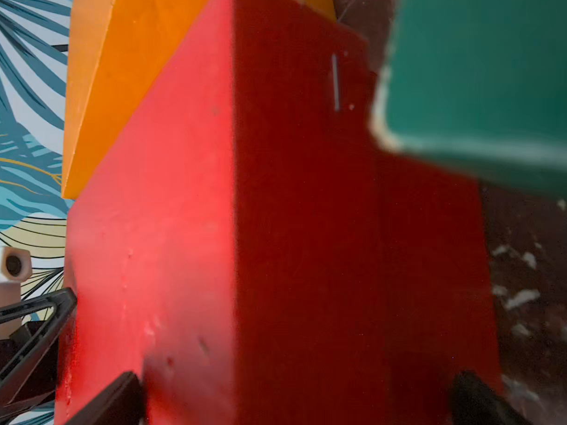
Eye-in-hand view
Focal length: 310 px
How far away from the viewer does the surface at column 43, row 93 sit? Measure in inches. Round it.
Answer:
22 inches
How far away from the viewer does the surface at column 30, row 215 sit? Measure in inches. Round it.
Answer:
22 inches
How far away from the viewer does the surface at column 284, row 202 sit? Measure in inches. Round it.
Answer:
3 inches
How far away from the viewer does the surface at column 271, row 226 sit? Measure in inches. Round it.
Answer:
3 inches
